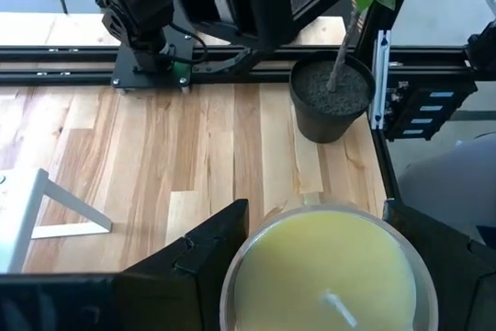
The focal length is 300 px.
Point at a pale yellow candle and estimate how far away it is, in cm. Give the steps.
Position in the image: (325, 260)
Edges: (239, 271), (411, 271)
Span in pixels = 411 - 239 = 172 px
Physical span: about 4.0 cm
Depth = focal length * physical span / span in pixels = 300 * 4.0 / 172 = 7.0 cm
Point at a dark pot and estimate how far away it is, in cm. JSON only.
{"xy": [322, 127], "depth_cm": 43.6}
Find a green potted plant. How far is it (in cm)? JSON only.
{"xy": [331, 77], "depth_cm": 40.3}
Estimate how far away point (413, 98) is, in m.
0.60
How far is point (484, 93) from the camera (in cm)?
187.0
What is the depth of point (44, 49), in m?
0.52
